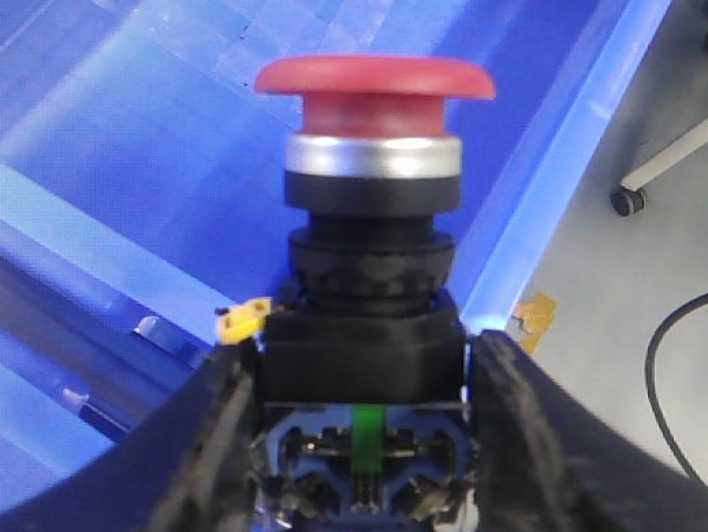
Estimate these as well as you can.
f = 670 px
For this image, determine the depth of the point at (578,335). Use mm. about 1190 millimetres
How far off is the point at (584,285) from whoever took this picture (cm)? about 122 centimetres
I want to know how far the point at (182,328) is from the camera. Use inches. about 8 inches
